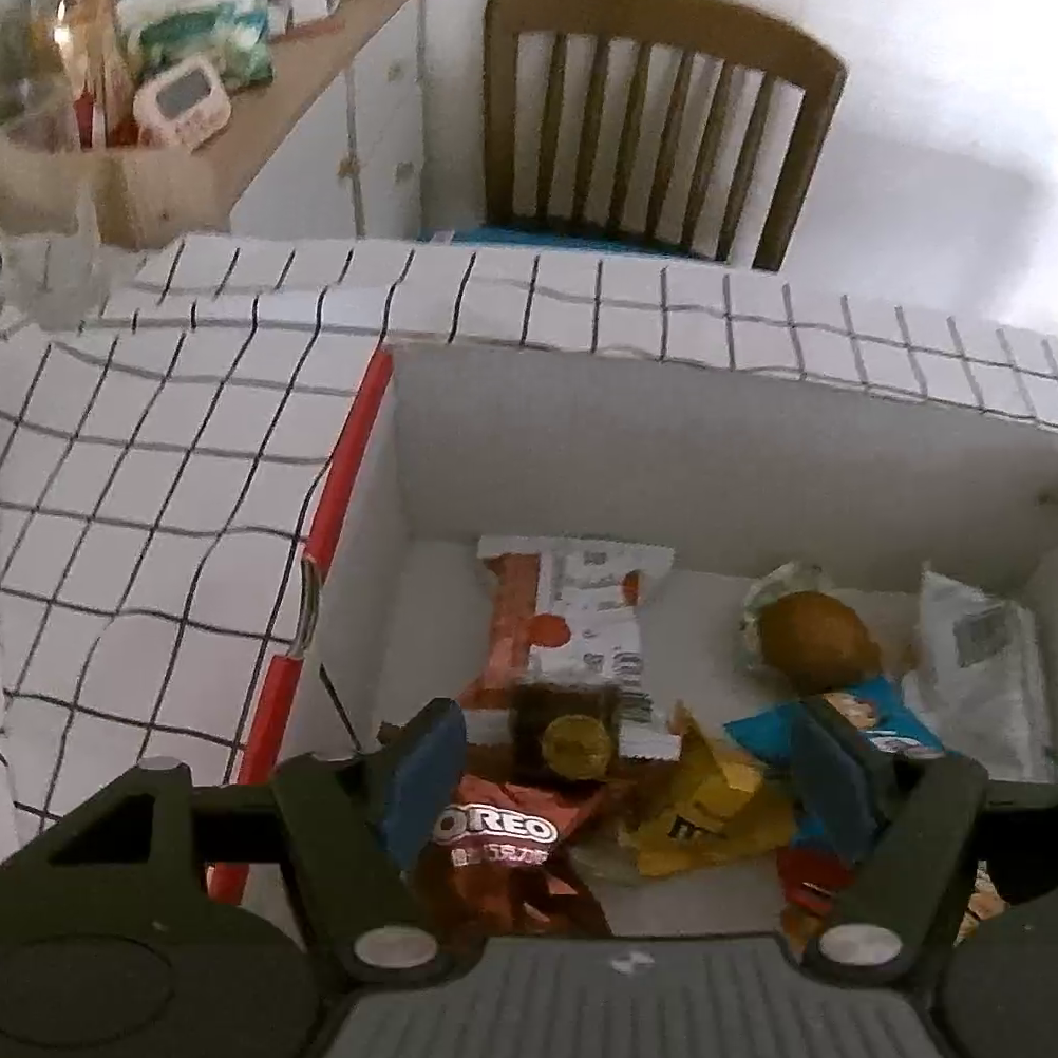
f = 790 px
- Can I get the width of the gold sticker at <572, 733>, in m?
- About 0.021 m across.
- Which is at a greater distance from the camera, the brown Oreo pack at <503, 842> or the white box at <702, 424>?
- The white box is the more distant one.
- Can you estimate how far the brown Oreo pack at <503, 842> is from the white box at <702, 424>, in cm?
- ~14.9 cm
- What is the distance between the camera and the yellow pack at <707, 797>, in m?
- Depth: 0.234 m.
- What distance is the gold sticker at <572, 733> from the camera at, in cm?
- Its depth is about 21.9 cm.
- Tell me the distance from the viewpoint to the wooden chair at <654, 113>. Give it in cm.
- I'd say 92.3 cm.
